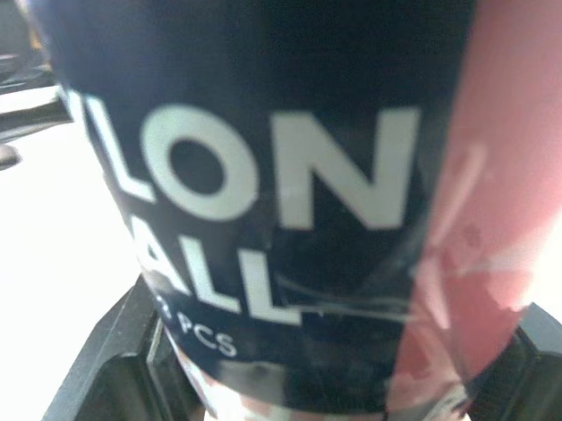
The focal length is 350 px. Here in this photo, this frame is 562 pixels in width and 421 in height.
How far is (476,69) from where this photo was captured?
4.8cm

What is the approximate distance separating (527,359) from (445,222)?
0.101ft

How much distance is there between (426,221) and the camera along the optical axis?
0.058 meters

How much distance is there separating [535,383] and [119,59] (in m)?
0.088

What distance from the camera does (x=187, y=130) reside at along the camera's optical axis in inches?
2.15

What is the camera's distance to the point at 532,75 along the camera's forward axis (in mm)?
49

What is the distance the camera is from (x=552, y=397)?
0.206 ft

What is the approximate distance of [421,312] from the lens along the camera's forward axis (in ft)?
0.224

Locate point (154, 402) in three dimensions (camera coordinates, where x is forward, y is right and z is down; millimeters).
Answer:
(63, -23, 35)

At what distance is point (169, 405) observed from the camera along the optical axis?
0.064m

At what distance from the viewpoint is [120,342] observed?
0.060 metres

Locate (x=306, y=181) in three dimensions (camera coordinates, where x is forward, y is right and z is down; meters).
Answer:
(0.055, 0.004, -0.005)

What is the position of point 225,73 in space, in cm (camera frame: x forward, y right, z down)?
(4.9, -0.8, -1.9)

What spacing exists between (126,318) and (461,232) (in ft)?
0.204

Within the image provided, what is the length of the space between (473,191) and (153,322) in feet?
0.197

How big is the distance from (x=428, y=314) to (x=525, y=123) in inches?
1.50

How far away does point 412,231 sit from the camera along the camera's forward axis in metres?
0.059
